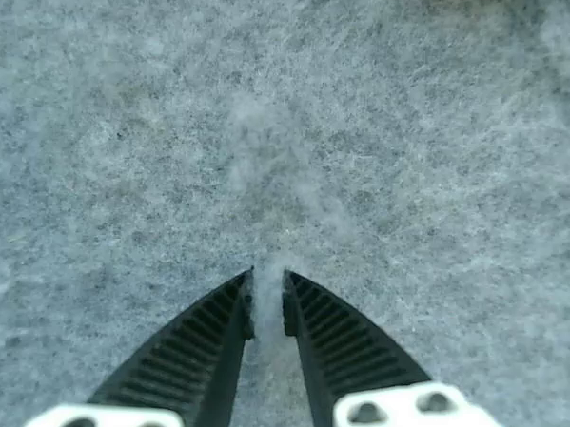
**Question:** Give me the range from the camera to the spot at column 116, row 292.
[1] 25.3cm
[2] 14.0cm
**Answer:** [2]

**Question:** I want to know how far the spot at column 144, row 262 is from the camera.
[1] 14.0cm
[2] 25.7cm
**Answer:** [1]

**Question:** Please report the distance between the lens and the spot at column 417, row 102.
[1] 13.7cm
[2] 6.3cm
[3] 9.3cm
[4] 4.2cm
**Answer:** [1]

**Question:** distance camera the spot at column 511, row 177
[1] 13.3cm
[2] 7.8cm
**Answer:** [1]

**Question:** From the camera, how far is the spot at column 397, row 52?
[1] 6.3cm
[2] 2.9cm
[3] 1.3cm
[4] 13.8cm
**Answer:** [4]

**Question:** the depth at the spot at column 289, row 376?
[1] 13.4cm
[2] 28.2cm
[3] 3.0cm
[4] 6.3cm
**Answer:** [1]

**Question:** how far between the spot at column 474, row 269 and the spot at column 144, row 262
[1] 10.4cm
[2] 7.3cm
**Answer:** [1]

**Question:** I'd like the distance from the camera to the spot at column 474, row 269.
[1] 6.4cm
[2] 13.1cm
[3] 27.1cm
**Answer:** [2]

